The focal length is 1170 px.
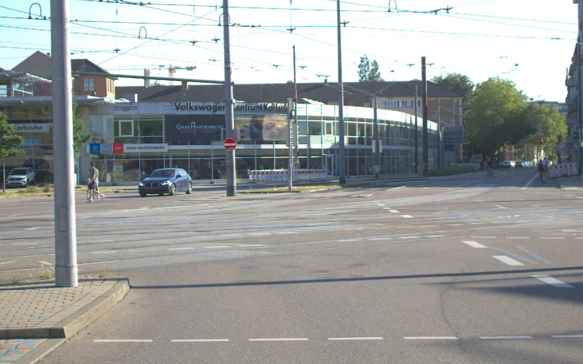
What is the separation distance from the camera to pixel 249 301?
13589 mm

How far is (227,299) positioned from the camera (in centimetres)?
1380

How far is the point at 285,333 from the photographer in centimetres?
1108

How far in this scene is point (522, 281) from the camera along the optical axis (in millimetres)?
16479

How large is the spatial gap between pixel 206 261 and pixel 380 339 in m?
8.16

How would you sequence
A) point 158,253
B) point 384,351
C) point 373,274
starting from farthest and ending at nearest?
1. point 158,253
2. point 373,274
3. point 384,351

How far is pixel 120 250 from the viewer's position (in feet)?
68.6

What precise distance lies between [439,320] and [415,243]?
10133 mm

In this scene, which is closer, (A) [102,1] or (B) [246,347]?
(B) [246,347]

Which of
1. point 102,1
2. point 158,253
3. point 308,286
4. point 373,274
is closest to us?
point 308,286

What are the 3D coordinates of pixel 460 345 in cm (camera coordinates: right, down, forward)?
(149, 144, 1038)

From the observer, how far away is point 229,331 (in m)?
11.1

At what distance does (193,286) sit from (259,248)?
6.58 metres

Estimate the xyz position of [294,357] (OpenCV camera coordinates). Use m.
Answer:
(0.03, 1.44, 9.66)

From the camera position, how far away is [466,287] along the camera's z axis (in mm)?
15302

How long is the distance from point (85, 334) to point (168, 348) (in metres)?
1.04

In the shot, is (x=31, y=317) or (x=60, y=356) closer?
(x=60, y=356)

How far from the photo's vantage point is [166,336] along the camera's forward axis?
10.7 metres

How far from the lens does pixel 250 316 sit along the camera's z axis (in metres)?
12.3

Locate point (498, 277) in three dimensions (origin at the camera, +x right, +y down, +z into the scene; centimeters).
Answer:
(293, 134, 1662)

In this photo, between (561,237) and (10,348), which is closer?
(10,348)

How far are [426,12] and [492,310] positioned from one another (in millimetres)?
18518

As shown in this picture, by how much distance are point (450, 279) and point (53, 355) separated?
312 inches
